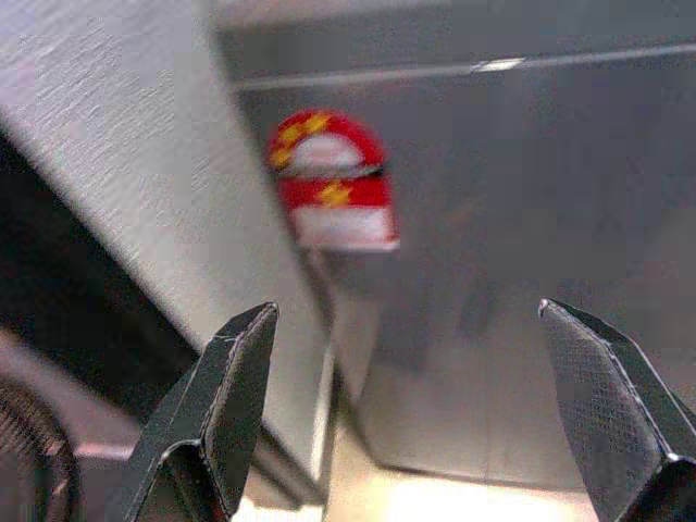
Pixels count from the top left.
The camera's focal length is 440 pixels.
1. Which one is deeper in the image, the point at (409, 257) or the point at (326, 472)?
the point at (326, 472)
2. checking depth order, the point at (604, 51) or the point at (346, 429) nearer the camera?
the point at (604, 51)
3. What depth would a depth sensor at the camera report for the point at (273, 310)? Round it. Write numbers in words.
eleven centimetres
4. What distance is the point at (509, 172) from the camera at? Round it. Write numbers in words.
twenty-six centimetres
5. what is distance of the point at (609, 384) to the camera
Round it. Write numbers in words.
eight centimetres
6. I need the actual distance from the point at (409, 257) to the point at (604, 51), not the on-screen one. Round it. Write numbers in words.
seventeen centimetres
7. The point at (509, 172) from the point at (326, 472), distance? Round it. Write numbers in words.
sixty-seven centimetres
